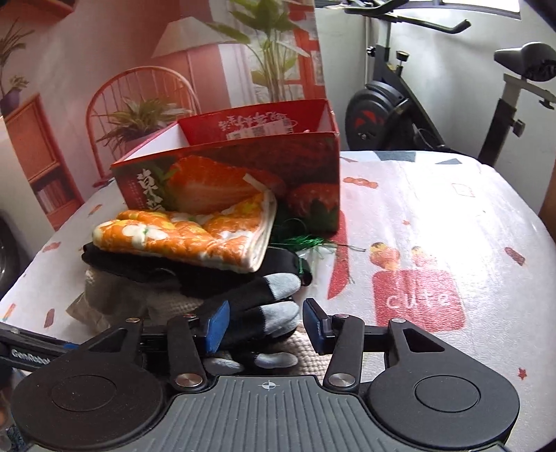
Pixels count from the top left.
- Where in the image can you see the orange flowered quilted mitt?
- x=195, y=236
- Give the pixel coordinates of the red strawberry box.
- x=240, y=173
